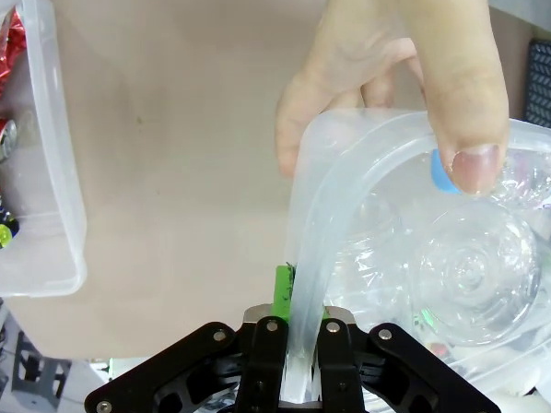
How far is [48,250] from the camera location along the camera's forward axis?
1.294 ft

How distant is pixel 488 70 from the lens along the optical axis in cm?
7.5

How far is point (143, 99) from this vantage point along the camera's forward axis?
330mm

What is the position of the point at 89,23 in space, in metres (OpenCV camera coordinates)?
(-0.193, -0.190, 0.273)

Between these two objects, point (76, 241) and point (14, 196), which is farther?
point (14, 196)

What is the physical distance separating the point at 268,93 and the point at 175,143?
11.8 cm

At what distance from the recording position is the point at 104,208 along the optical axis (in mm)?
384

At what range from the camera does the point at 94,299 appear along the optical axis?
17.92 inches

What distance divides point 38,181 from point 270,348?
1.288 feet

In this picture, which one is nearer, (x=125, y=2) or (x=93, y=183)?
(x=125, y=2)

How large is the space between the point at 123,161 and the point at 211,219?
5.29 inches

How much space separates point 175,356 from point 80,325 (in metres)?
0.517

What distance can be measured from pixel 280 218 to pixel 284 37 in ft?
0.752

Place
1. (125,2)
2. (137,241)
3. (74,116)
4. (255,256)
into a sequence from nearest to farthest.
(125,2) < (74,116) < (137,241) < (255,256)

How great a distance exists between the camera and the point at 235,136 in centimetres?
37.5

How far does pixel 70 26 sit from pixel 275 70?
0.762ft

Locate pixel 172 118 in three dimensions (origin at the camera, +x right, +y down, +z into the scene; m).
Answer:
(-0.113, -0.097, 0.348)

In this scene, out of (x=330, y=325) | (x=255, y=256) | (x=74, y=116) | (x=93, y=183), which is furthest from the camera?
(x=255, y=256)

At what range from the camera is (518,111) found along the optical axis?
431 millimetres

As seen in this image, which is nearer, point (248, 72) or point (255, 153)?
point (248, 72)

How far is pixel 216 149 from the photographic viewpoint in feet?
1.242

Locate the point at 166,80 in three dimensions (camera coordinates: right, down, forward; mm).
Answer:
(-116, -133, 325)

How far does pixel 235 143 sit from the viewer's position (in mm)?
379
